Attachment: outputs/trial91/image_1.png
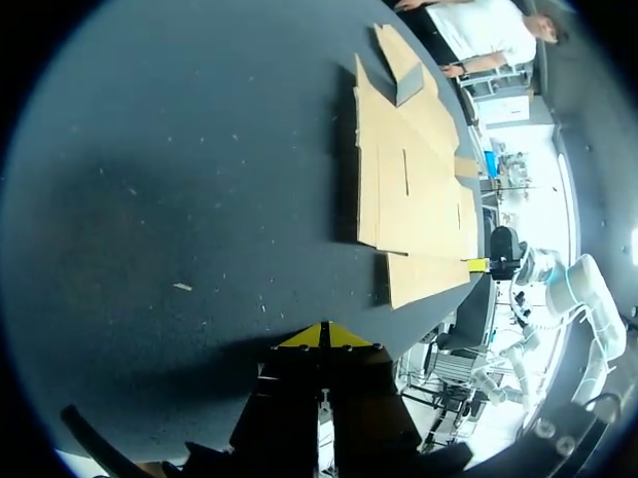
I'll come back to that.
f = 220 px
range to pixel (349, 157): 12.1 centimeters
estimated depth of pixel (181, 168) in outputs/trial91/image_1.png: 6.3 centimeters
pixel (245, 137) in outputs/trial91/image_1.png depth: 7.9 centimeters
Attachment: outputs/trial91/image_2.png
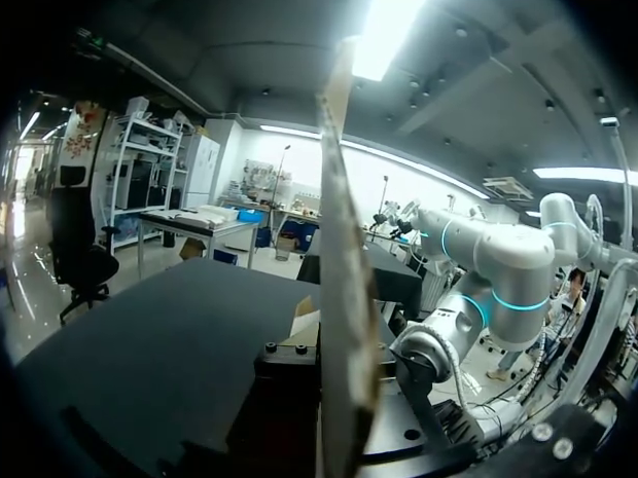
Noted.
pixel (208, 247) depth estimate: 125.8 centimeters
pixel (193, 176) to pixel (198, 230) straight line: 261.4 centimeters
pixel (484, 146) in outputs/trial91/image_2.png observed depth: 328.8 centimeters
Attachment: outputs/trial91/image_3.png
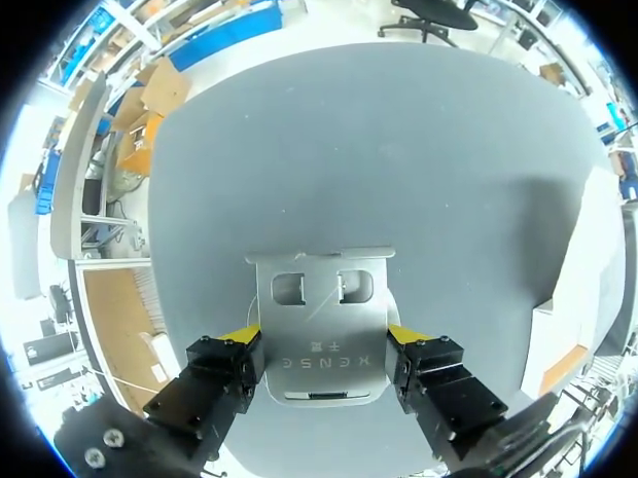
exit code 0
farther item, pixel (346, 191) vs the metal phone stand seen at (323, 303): pixel (346, 191)
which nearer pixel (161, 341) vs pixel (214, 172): pixel (214, 172)
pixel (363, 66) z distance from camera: 22.4 centimeters
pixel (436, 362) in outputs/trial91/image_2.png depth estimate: 22.3 centimeters
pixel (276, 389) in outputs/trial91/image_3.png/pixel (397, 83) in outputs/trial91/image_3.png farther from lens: pixel (397, 83) in outputs/trial91/image_3.png
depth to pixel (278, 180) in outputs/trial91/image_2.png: 456.7 centimeters
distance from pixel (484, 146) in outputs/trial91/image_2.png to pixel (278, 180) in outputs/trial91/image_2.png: 463.6 centimeters
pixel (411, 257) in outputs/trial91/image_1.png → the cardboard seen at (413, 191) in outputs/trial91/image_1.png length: 5.9 centimeters
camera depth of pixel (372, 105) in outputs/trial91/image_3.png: 21.9 centimeters
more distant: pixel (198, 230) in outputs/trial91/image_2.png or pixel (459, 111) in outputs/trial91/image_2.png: pixel (459, 111) in outputs/trial91/image_2.png
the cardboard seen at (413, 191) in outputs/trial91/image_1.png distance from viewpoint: 17.6 centimeters
